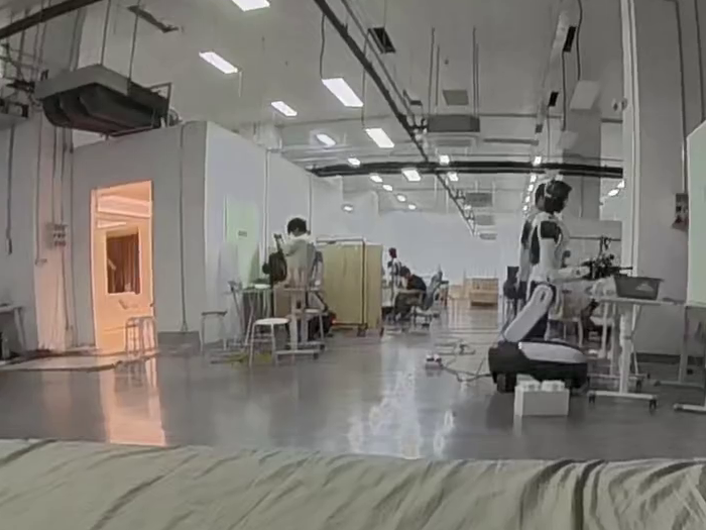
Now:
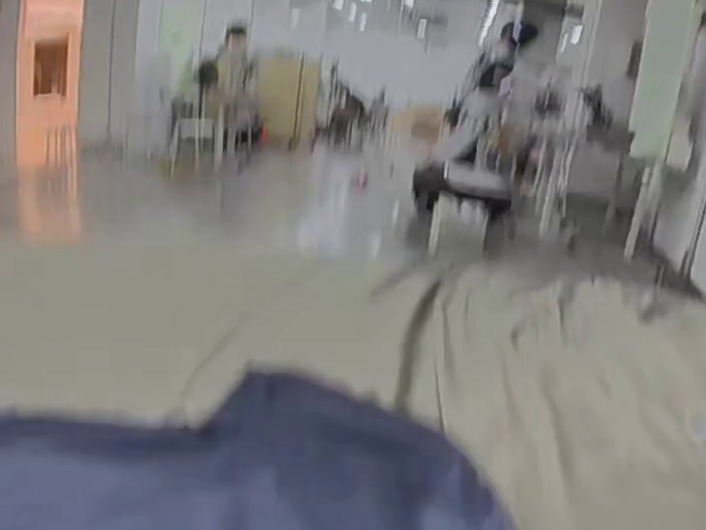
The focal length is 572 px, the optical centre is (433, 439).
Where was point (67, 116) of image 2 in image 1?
[143, 308]
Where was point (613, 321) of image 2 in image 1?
out of view
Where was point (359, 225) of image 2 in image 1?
[432, 404]
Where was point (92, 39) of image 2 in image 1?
[162, 235]
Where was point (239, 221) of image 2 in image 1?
[322, 413]
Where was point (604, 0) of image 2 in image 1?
[641, 155]
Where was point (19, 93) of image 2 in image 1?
[95, 286]
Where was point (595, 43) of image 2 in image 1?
[640, 200]
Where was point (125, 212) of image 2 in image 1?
[207, 405]
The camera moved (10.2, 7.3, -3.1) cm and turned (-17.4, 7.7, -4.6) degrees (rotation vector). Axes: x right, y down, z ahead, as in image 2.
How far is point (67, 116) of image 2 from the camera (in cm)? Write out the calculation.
In image 1: (143, 308)
Lens distortion: too large to triangulate
Depth: about 534.4 cm
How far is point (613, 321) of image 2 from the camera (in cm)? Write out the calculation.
In image 1: out of view, so can't triangulate
Depth: about 85.8 cm
